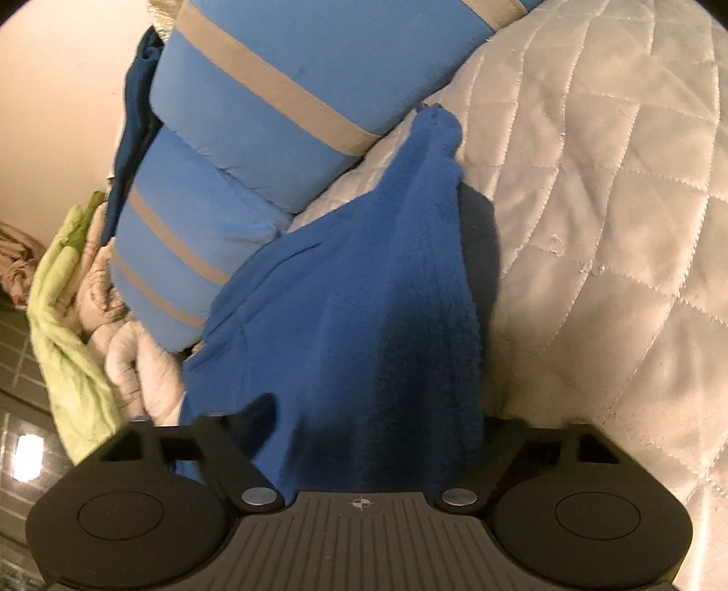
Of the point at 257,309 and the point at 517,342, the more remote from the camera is the point at 257,309.
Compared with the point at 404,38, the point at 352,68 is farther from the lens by 4 centimetres.
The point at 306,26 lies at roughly 23 centimetres from the camera.
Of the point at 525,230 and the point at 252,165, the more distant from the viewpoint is the point at 252,165.
